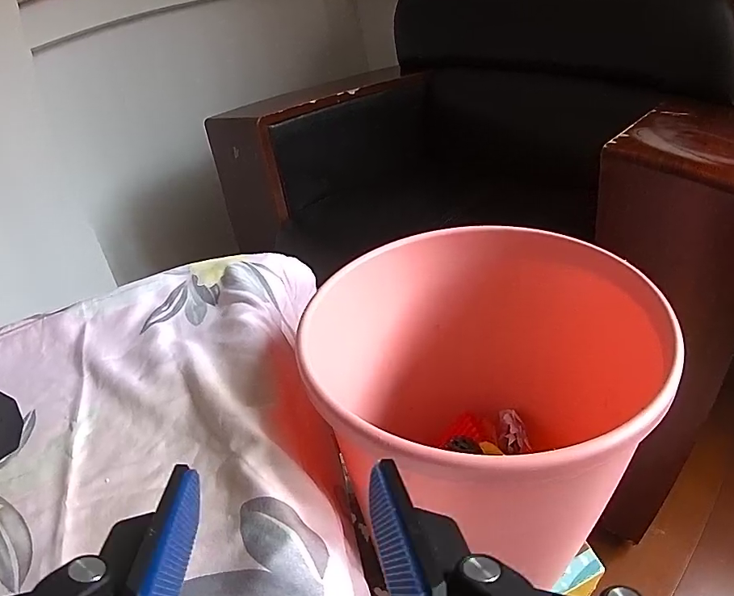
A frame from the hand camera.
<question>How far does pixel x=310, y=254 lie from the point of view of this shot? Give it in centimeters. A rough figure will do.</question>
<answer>Roughly 78 centimeters.</answer>
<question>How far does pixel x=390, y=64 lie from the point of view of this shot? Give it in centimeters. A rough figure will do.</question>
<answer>Roughly 148 centimeters.</answer>
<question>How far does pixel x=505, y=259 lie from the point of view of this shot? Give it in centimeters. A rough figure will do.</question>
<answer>Roughly 36 centimeters.</answer>
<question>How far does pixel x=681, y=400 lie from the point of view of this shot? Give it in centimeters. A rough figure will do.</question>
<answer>Roughly 46 centimeters.</answer>
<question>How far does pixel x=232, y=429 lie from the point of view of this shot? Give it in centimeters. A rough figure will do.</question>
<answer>Roughly 25 centimeters.</answer>
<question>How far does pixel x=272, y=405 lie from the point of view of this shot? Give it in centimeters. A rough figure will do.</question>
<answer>Roughly 27 centimeters.</answer>
